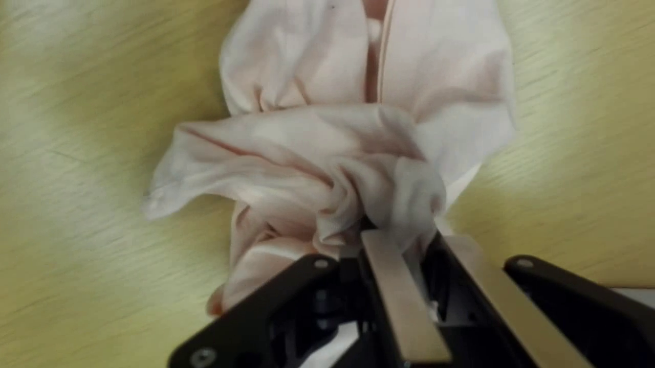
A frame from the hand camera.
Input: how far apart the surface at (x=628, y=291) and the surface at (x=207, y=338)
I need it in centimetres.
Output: 28.7
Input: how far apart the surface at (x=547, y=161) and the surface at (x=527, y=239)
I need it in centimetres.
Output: 5.2
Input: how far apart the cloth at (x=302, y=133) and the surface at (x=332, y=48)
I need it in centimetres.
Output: 3.9
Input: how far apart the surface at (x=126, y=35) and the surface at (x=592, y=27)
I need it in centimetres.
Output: 22.6
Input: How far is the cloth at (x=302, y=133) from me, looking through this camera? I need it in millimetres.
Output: 158
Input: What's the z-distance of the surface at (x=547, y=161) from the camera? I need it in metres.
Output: 0.216
